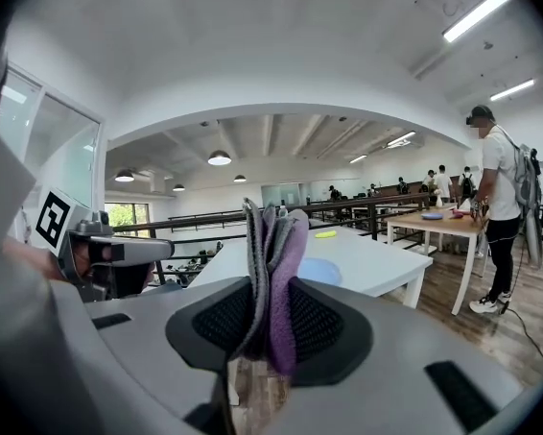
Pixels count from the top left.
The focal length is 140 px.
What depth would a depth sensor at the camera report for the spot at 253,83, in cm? Approx. 132 cm
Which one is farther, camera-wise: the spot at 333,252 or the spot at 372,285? The spot at 333,252
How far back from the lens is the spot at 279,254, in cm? Approx. 10 cm
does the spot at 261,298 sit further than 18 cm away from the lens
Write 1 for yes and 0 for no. 0
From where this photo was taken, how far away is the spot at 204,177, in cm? Approx. 554 cm
